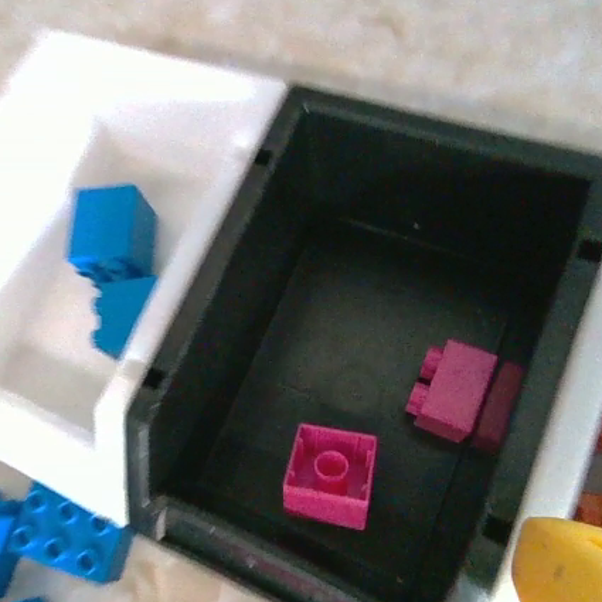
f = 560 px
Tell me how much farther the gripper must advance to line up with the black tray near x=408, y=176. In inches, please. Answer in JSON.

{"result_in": 6.0}

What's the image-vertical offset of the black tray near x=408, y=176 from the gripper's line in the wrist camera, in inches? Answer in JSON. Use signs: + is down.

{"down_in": -1.4}

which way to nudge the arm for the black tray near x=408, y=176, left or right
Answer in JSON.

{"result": "right"}

